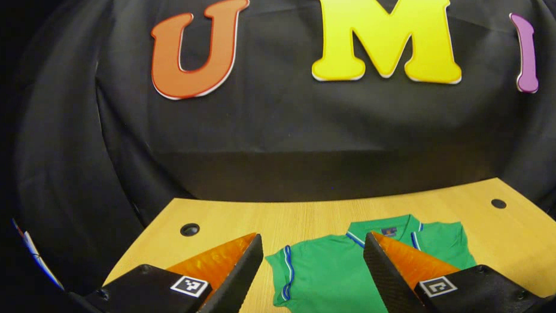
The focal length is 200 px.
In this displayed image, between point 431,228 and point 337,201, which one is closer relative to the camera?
point 431,228

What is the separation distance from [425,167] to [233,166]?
1.645ft

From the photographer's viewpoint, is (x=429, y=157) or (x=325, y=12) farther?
(x=429, y=157)

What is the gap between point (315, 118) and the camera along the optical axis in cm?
38.2

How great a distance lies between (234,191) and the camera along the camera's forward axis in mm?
515

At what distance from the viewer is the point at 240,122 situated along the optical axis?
1.350 ft

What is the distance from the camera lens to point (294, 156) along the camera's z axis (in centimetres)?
43.2

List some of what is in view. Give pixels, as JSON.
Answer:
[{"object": "green shirt", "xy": [336, 286]}]

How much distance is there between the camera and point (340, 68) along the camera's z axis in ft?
1.04

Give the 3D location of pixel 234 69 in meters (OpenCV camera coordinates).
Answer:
(-0.098, -0.204, 0.360)

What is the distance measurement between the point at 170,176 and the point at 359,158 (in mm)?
529

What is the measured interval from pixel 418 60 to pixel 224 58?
1.365 feet

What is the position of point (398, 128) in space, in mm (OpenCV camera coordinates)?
(262, -66, 354)

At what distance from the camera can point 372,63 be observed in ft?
0.98

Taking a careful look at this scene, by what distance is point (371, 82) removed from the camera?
0.32m

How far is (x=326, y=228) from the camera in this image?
0.40 metres

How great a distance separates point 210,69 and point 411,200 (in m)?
0.62
